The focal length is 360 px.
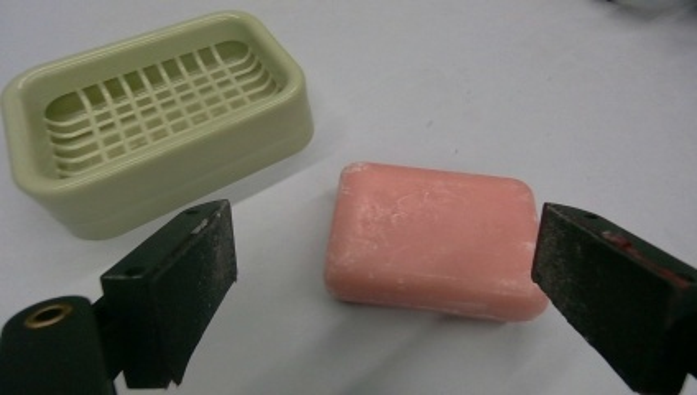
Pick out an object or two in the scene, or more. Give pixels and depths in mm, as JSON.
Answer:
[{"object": "pink soap bar", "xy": [431, 242], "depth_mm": 124}, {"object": "green soap dish", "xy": [155, 116], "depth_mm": 170}]

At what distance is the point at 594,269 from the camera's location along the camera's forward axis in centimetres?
7.2

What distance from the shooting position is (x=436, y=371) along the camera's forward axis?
127 mm

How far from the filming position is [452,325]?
136 millimetres

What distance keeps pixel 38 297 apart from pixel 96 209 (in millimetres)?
41

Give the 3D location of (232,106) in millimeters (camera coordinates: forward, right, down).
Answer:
(178, -58, -46)

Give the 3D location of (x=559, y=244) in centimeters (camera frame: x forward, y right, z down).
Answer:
(8.1, 4.8, 1.1)

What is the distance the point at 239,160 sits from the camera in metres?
0.163

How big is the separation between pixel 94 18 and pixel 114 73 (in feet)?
0.347

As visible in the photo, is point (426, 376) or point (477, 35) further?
point (477, 35)

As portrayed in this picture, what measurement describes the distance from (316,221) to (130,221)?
0.261 feet

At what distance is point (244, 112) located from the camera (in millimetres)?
151

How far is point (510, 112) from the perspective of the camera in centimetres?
19.9

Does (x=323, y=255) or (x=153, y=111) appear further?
(x=153, y=111)

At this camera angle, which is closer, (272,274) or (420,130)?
(272,274)

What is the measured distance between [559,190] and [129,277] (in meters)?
0.178

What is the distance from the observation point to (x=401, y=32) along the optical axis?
23.9 centimetres

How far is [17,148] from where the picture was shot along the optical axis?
0.455 feet
